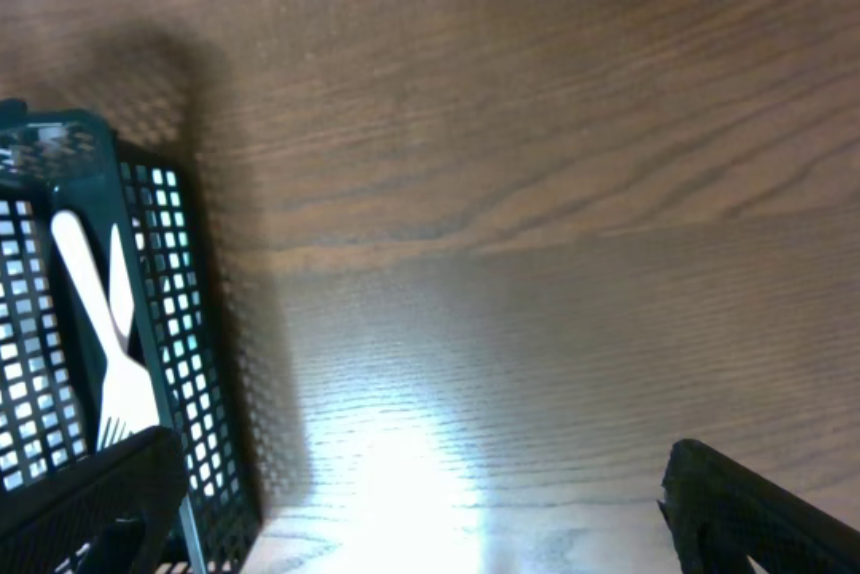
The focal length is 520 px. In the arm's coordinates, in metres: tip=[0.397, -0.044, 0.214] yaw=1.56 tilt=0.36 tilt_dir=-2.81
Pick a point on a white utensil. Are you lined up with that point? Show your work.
White utensil: at (129, 415)
Spot straight below the gripper: (469, 307)
Offset right in the image ≈ -0.221 m
Offset up in the image ≈ -0.074 m
Image right, in the arm's axes = (cos(yaw), sin(yaw)) = (cos(1.56), sin(1.56)) = (0.011, 1.000)
Image up, in the arm's axes = (-sin(yaw), cos(yaw)) = (-1.000, 0.011)
Move = offset right * image right + offset up * image up = -0.221 * (0.011, 1.000) + (-0.074) * (-1.000, 0.011) = (0.072, -0.222) m
Target = tip + move = (0.397, -0.044) + (0.072, -0.222) = (0.469, -0.266) m
Distance to move = sqrt(0.072^2 + (-0.222)^2) = 0.233 m
Lined up (within 0.02 m)? 0.233 >= 0.02, so no
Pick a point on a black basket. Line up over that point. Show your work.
Black basket: at (13, 165)
Spot straight below the gripper: (469, 307)
Offset right in the image ≈ -0.257 m
Offset up in the image ≈ 0.084 m
Image right, in the arm's axes = (cos(yaw), sin(yaw)) = (cos(1.56), sin(1.56)) = (0.011, 1.000)
Image up, in the arm's axes = (-sin(yaw), cos(yaw)) = (-1.000, 0.011)
Move = offset right * image right + offset up * image up = -0.257 * (0.011, 1.000) + 0.084 * (-1.000, 0.011) = (-0.087, -0.256) m
Target = tip + move = (0.397, -0.044) + (-0.087, -0.256) = (0.310, -0.300) m
Distance to move = sqrt((-0.087)^2 + (-0.256)^2) = 0.270 m
Lined up already (within 0.02 m)? 0.270 >= 0.02, so no
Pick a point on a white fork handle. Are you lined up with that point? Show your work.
White fork handle: at (66, 225)
Spot straight below the gripper: (469, 307)
Offset right in the image ≈ -0.264 m
Offset up in the image ≈ 0.050 m
Image right, in the arm's axes = (cos(yaw), sin(yaw)) = (cos(1.56), sin(1.56)) = (0.011, 1.000)
Image up, in the arm's axes = (-sin(yaw), cos(yaw)) = (-1.000, 0.011)
Move = offset right * image right + offset up * image up = -0.264 * (0.011, 1.000) + 0.050 * (-1.000, 0.011) = (-0.053, -0.263) m
Target = tip + move = (0.397, -0.044) + (-0.053, -0.263) = (0.344, -0.307) m
Distance to move = sqrt((-0.053)^2 + (-0.263)^2) = 0.268 m
Lined up (within 0.02 m)? 0.268 >= 0.02, so no
